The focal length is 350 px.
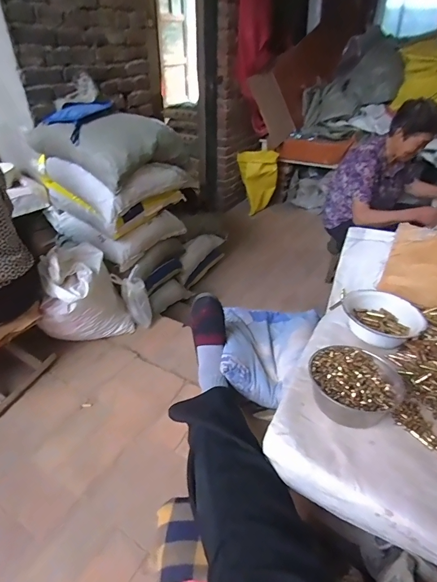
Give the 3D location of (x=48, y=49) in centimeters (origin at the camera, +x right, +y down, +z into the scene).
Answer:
(-63.5, -90.6, 131.6)

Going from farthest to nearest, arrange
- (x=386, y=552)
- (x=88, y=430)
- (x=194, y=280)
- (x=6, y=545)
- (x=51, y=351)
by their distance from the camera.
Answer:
1. (x=194, y=280)
2. (x=51, y=351)
3. (x=88, y=430)
4. (x=6, y=545)
5. (x=386, y=552)

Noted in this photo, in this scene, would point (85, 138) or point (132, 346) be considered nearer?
point (85, 138)

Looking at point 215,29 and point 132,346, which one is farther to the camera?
point 215,29

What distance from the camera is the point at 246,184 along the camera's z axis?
9.285 ft

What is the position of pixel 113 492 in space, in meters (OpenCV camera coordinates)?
(-0.274, 0.528, 0.919)

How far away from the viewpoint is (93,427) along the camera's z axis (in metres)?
1.069

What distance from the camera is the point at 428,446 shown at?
596 mm

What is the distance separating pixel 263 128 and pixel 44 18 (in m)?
1.660

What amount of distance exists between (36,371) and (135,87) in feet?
4.555

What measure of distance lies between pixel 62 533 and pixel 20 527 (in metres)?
0.107

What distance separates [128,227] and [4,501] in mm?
965

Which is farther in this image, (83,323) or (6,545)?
(83,323)

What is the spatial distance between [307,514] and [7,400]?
0.963 metres

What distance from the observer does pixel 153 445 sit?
1035 mm

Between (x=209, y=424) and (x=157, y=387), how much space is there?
578 mm

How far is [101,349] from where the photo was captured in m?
1.379

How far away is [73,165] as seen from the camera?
1.288 meters

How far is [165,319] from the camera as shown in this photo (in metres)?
1.523

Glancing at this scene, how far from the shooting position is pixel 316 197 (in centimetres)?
268.2

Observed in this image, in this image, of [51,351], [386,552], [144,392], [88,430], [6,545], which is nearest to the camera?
[386,552]

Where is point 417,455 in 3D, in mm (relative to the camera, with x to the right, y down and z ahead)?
(331, 273, 584)

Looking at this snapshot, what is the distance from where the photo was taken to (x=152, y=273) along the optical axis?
1576 mm
